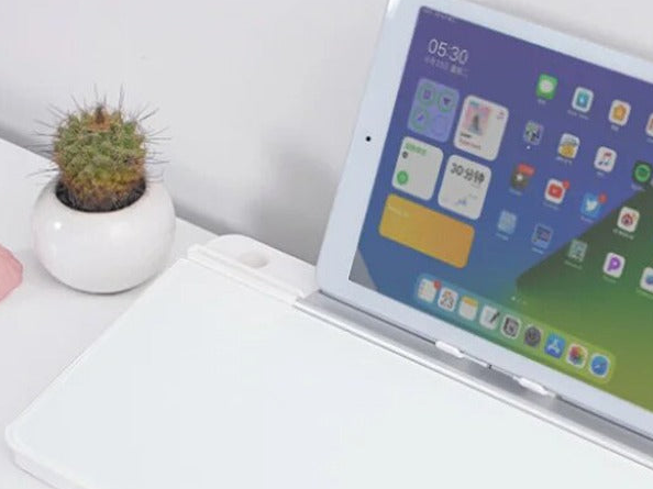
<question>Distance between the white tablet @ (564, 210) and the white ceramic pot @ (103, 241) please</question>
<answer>~0.29 m</answer>
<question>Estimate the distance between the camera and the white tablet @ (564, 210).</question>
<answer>~1.20 m</answer>
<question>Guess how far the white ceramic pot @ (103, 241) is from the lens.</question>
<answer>~1.35 m</answer>
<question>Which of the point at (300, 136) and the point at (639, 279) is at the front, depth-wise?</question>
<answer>the point at (639, 279)</answer>
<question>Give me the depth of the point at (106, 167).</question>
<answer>~1.33 m</answer>
